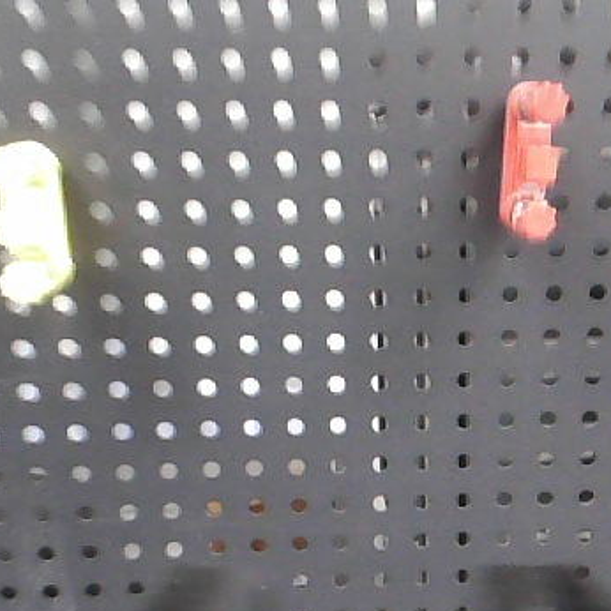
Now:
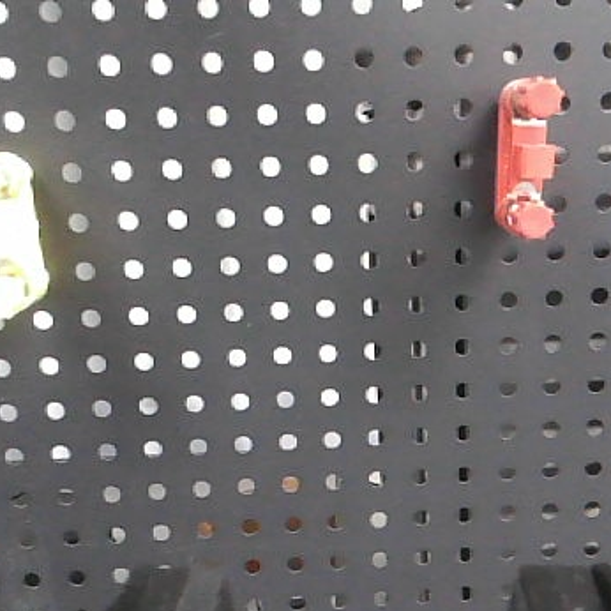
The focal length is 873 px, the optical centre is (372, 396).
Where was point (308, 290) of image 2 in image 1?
[318, 281]
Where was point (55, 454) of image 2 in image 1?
[72, 433]
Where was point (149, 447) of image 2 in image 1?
[162, 428]
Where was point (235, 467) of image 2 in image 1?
[244, 448]
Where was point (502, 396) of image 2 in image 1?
[502, 387]
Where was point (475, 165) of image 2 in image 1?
[482, 164]
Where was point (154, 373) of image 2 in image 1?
[169, 357]
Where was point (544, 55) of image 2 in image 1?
[551, 60]
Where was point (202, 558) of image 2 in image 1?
[210, 537]
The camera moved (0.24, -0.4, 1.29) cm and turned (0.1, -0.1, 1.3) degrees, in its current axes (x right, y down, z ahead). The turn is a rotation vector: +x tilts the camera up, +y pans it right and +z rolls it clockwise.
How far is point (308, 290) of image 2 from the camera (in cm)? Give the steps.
Match in image 1: (318, 281)
Lens distortion: small
Corrected for the turn = (318, 281) rotated by (-0.1, 0.1, -1.3) degrees = (317, 284)
Disparity in x = 317 - 308 = 9 px, too small to triangulate
Depth by eye ≈ 30.6 cm
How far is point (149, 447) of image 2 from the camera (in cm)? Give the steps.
Match in image 1: (162, 428)
Lens distortion: small
Corrected for the turn = (162, 428) rotated by (-0.1, 0.1, -1.3) degrees = (164, 434)
Disparity in x = 164 - 149 = 15 px
Pixels from centre = 164 - 372 = -208 px
Depth = (focal length * move right - pixels from centre * move ahead) / disparity = (873 * 0.24 - (-208) * 1.29) / 15 = (209.52 - (-268.32)) / 15 = 477.84 / 15 = 31.9 cm
